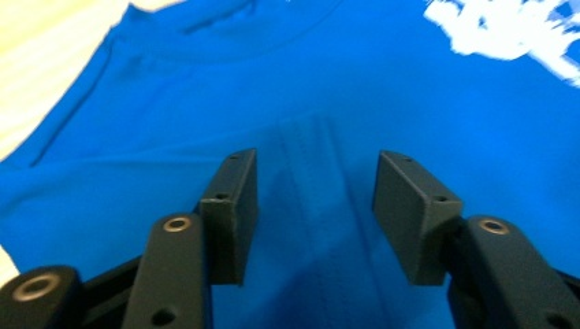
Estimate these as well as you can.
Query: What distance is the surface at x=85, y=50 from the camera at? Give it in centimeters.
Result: 15.6 centimeters
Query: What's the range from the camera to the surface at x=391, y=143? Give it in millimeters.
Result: 117 millimeters
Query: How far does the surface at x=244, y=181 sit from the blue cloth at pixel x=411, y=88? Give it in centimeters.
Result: 9.6 centimeters
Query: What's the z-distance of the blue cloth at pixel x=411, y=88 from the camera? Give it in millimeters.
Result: 136 millimeters
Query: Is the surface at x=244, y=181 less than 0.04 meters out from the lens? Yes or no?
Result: No
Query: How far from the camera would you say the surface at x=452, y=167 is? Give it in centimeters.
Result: 12.1 centimeters
